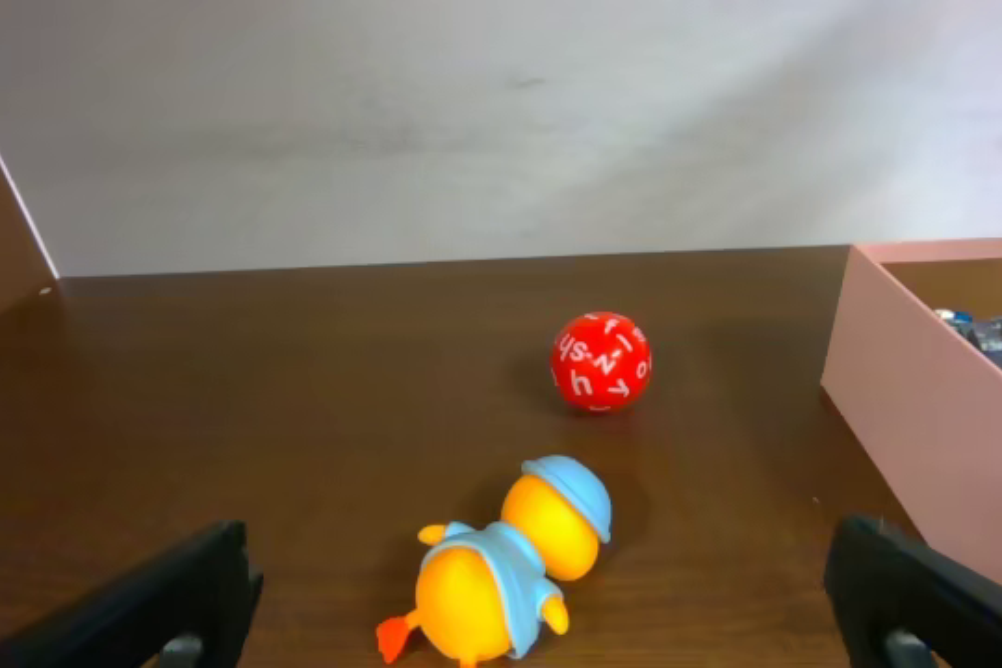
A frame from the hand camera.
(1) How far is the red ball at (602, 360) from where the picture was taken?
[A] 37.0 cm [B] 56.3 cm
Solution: A
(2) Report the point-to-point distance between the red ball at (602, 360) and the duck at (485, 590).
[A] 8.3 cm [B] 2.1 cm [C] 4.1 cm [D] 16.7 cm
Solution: D
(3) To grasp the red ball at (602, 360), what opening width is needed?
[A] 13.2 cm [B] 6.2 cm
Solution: B
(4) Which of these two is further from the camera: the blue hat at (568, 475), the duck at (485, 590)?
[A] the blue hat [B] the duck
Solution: A
